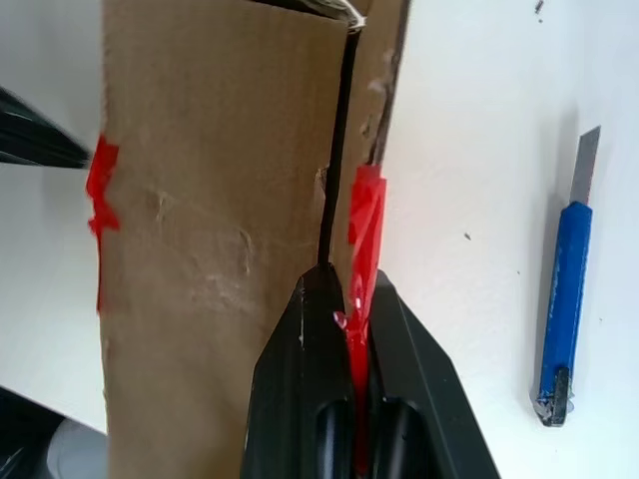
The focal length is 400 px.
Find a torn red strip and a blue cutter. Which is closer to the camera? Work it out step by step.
Torn red strip: at (101, 207), depth ≈ 11.4 cm
Blue cutter: at (553, 404), depth ≈ 17.3 cm
Depths: 11.4 < 17.3
Closer: torn red strip
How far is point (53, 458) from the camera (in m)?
0.34
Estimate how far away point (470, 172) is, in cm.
17.8
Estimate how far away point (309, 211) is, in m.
0.10
